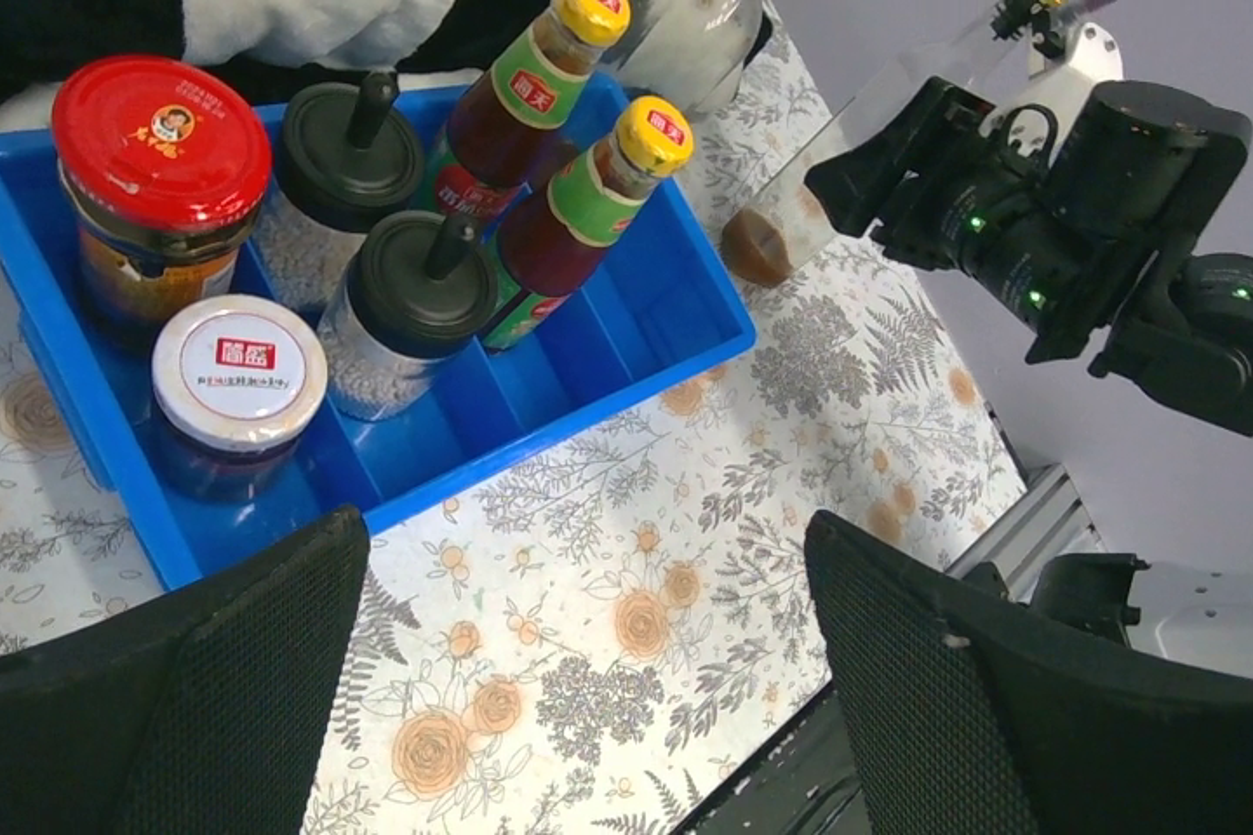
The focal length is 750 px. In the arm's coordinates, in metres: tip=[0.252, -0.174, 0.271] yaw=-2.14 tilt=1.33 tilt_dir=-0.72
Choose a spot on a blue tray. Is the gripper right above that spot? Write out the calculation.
Blue tray: at (653, 322)
Spot straight below the gripper: (306, 651)
Gap right in the image ≈ 0.189 m
Gap up in the image ≈ 0.228 m
Image right, in the arm's axes = (cos(yaw), sin(yaw)) = (cos(-2.14), sin(-2.14)) = (-0.539, -0.842)
Image up, in the arm's axes = (-sin(yaw), cos(yaw)) = (0.842, -0.539)
Move = gap right × image right + gap up × image up = 0.189 × (-0.539, -0.842) + 0.228 × (0.842, -0.539) = (0.090, -0.282) m
New position = tip + move = (0.252, -0.174) + (0.090, -0.282) = (0.342, -0.456) m
Length of the move = √(0.090² + (-0.282)²) = 0.296 m
Lined up (within 0.02 m)? 0.296 ≥ 0.02, so no
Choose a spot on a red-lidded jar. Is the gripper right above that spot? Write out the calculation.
Red-lidded jar: at (157, 131)
Spot straight below the gripper: (306, 651)
Gap right in the image ≈ -0.102 m
Gap up in the image ≈ 0.148 m
Image right, in the arm's axes = (cos(yaw), sin(yaw)) = (cos(-2.14), sin(-2.14)) = (-0.539, -0.842)
Image up, in the arm's axes = (-sin(yaw), cos(yaw)) = (0.842, -0.539)
Move = gap right × image right + gap up × image up = -0.102 × (-0.539, -0.842) + 0.148 × (0.842, -0.539) = (0.180, 0.006) m
New position = tip + move = (0.252, -0.174) + (0.180, 0.006) = (0.432, -0.168) m
Length of the move = √(0.180² + 0.006²) = 0.180 m
Lined up (within 0.02 m)? 0.180 ≥ 0.02, so no
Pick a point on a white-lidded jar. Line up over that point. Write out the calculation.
White-lidded jar: at (239, 366)
Spot straight below the gripper: (306, 651)
Gap right in the image ≈ -0.059 m
Gap up in the image ≈ 0.090 m
Image right, in the arm's axes = (cos(yaw), sin(yaw)) = (cos(-2.14), sin(-2.14)) = (-0.539, -0.842)
Image up, in the arm's axes = (-sin(yaw), cos(yaw)) = (0.842, -0.539)
Move = gap right × image right + gap up × image up = -0.059 × (-0.539, -0.842) + 0.090 × (0.842, -0.539) = (0.108, 0.001) m
New position = tip + move = (0.252, -0.174) + (0.108, 0.001) = (0.360, -0.173) m
Length of the move = √(0.108² + 0.001²) = 0.108 m
Lined up before the move (within 0.02 m)? 0.108 ≥ 0.02, so no
